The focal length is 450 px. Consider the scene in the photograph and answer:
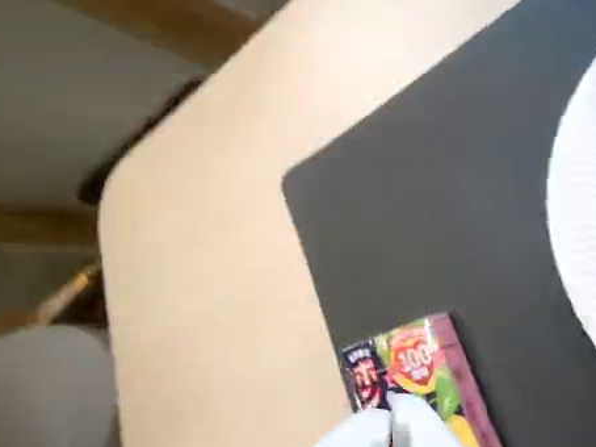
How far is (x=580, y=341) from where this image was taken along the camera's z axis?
7.50 inches

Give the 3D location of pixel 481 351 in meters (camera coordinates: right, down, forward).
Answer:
(0.084, 0.059, 0.211)

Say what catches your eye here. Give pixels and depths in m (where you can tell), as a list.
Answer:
- mat [425,214]
- box [423,364]: 0.212 m

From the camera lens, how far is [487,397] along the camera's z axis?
0.679 feet

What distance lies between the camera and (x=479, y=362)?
8.29 inches

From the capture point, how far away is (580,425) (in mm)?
187

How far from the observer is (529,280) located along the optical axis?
0.204 metres

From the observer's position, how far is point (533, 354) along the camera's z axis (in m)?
0.199

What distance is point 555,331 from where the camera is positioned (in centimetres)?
19.6

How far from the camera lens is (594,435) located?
18.5 cm
